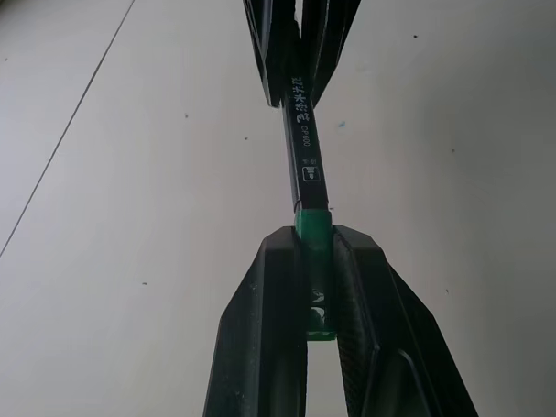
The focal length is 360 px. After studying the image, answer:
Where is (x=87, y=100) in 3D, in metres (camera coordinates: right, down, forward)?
(-0.128, -0.073, 0.243)

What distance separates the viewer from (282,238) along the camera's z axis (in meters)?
0.083

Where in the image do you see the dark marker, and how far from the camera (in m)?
(303, 163), 0.101 m

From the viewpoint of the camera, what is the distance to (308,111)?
0.109 meters

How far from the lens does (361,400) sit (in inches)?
2.63

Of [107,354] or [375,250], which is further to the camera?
[107,354]

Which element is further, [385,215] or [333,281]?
[385,215]

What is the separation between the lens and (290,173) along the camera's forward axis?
101 millimetres

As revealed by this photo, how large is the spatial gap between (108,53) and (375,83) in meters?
0.203

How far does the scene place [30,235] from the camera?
189 mm

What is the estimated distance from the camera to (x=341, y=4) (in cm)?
10.3

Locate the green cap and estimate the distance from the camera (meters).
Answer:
[313, 227], 0.091 meters

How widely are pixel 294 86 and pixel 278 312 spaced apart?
2.97 inches

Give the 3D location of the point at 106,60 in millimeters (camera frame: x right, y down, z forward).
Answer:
(-126, -108, 264)

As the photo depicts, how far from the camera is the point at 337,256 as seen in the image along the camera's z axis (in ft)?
0.279

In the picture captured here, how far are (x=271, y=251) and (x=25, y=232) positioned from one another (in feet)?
0.581

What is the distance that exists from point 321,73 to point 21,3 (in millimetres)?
404

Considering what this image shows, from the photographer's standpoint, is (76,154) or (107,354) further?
(76,154)

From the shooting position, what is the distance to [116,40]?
0.907 ft
